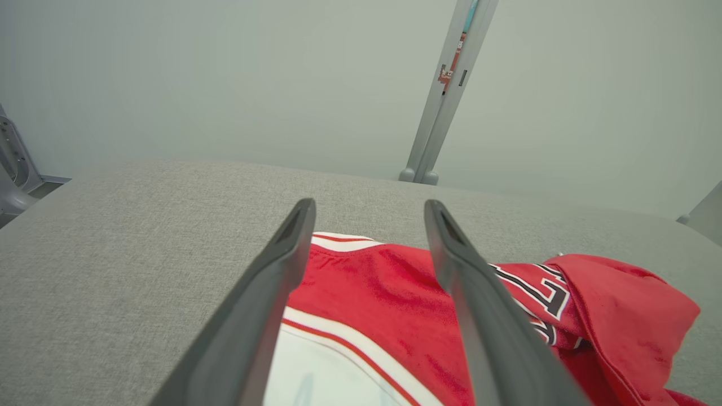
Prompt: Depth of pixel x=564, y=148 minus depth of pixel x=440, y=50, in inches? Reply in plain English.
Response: The depth of pixel x=564, y=148 exceeds that of pixel x=440, y=50 by 5.8 inches.

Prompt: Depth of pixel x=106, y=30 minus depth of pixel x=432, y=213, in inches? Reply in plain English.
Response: The depth of pixel x=106, y=30 exceeds that of pixel x=432, y=213 by 16.2 inches.

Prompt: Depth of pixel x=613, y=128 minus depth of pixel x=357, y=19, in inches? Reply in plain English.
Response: The depth of pixel x=613, y=128 exceeds that of pixel x=357, y=19 by 6.3 inches.

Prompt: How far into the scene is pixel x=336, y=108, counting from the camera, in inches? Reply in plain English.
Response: The distance between the lens and pixel x=336, y=108 is 24.6 inches.

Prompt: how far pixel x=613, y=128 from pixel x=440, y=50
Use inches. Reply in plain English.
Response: Straight-line distance, pixel x=613, y=128 to pixel x=440, y=50: 20.4 inches.

